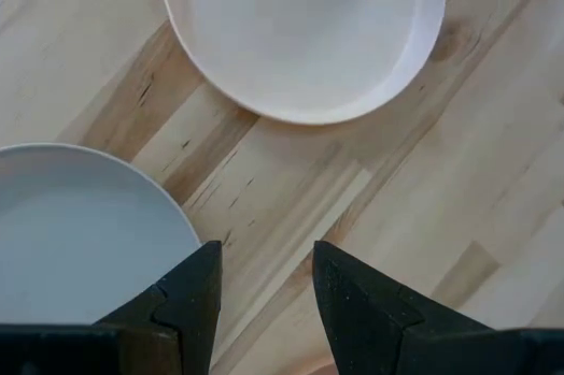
Operator: Compute the depth of the grey plate at (45, 232) in camera coordinates. In inches, please.
Robot: around 8.7 in
Operator: What's the horizontal offset of the grey plate at (45, 232) from the tool tip in this view, in inches?
Robot: left by 5.3 in
